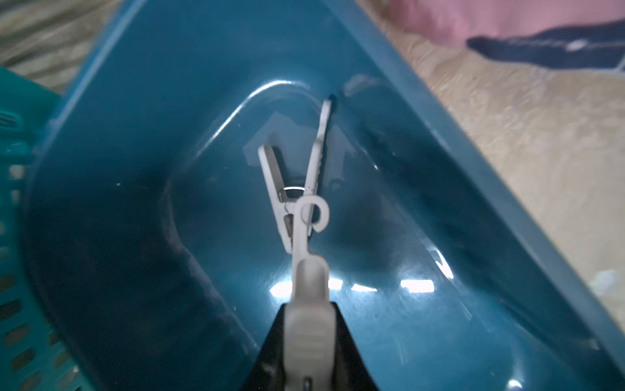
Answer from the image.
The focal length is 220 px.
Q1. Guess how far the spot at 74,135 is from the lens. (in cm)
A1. 8.8 centimetres

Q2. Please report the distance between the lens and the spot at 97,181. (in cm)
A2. 11.0 centimetres

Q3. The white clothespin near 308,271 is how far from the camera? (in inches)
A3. 3.3 inches

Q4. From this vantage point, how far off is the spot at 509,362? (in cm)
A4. 11.6 centimetres

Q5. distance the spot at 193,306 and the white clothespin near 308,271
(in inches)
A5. 3.9 inches

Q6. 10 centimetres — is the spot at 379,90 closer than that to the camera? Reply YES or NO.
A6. YES

